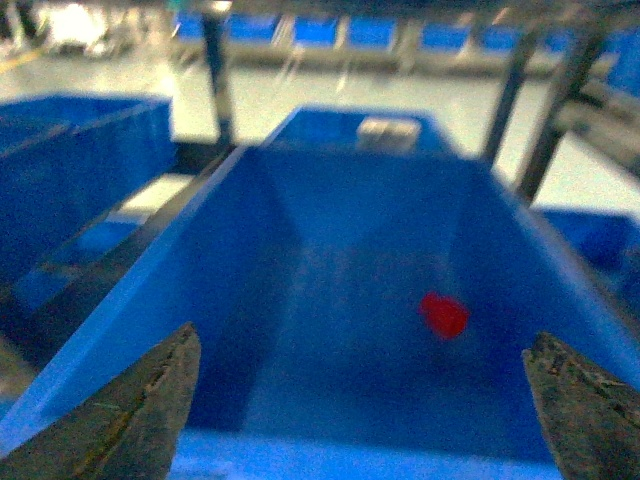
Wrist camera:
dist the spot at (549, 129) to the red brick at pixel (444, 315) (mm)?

648 millimeters

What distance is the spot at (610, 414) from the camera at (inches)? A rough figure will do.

3 inches

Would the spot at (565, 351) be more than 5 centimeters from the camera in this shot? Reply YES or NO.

YES

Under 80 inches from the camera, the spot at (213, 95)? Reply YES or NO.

YES

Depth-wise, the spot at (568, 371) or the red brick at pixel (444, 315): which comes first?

the spot at (568, 371)

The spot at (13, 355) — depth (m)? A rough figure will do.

0.39 meters

